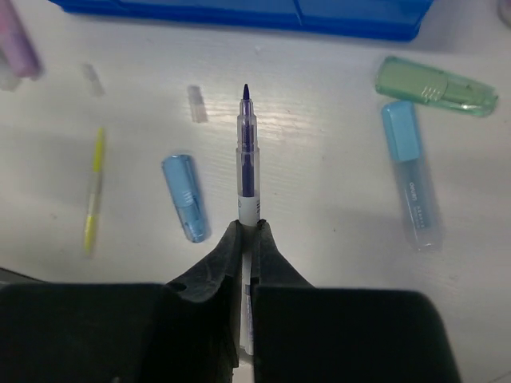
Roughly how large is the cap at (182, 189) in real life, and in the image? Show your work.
True size ≈ 8.3 cm
Edges: (175, 155), (195, 242)
Size in the image = √((195 - 175)² + (242 - 155)²) = 89 px
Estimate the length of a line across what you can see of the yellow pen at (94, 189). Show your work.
True size ≈ 14.2 cm
Edges: (87, 255), (102, 128)
Size in the image = √((102 - 87)² + (255 - 128)²) = 128 px
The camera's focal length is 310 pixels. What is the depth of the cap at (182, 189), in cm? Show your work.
Depth = focal length · true size / size in the image = 310 · 8.3 / 89 = 28.9 cm
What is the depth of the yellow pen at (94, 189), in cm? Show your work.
Depth = focal length · true size / size in the image = 310 · 14.2 / 128 = 34.4 cm
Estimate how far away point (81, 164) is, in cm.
33.2
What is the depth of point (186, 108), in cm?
29.2
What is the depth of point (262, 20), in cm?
25.0
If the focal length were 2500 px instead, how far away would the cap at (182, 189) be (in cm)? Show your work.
Depth = focal length · true size / size in the image = 2500 · 8.3 / 89 = 233.1 cm
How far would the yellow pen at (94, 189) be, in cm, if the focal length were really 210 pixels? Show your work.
Depth = focal length · true size / size in the image = 210 · 14.2 / 128 = 23.3 cm
